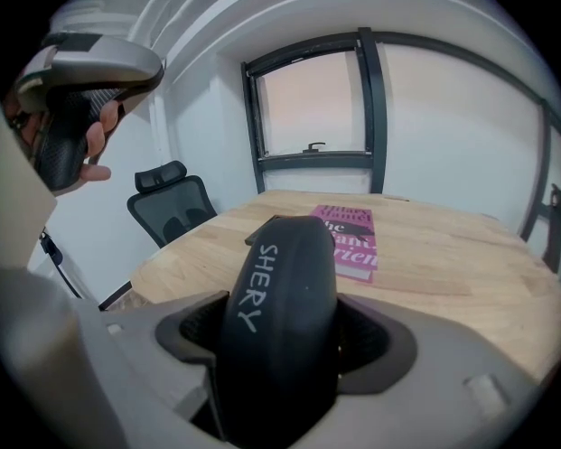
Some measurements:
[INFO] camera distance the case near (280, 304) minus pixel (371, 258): -11.7 centimetres
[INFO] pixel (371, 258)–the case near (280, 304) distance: 18.5 centimetres
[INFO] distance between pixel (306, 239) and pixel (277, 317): 5.8 centimetres
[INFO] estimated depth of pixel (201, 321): 6.9 centimetres
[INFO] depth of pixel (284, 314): 6.6 centimetres
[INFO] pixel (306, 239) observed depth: 10.2 centimetres
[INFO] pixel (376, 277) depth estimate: 18.7 centimetres
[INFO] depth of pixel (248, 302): 7.3 centimetres
